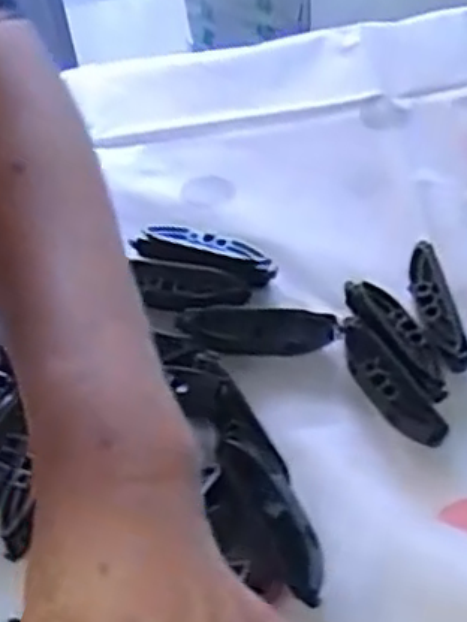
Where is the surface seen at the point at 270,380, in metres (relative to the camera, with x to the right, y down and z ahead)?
(0.019, 0.035, 0.447)

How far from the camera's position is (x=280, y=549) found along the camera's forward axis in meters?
0.366

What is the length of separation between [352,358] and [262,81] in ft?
0.748

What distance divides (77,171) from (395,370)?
0.174m

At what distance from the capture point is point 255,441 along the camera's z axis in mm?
399

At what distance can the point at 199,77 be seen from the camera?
0.588 meters

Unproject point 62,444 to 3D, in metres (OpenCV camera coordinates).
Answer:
(-0.051, 0.041, 0.268)

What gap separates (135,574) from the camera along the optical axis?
9.72 inches

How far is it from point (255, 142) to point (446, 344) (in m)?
0.190

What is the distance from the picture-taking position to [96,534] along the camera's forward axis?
25.3cm

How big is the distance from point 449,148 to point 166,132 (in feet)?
0.553

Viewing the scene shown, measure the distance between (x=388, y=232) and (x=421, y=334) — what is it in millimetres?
86

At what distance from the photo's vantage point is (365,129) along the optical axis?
561mm

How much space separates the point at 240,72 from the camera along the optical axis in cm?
59.1

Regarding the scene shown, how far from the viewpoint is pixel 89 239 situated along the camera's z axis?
0.323 m

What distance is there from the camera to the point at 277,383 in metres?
0.445

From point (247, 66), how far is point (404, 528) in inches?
13.18

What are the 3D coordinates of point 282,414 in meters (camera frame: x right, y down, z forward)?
(0.024, 0.051, 0.431)
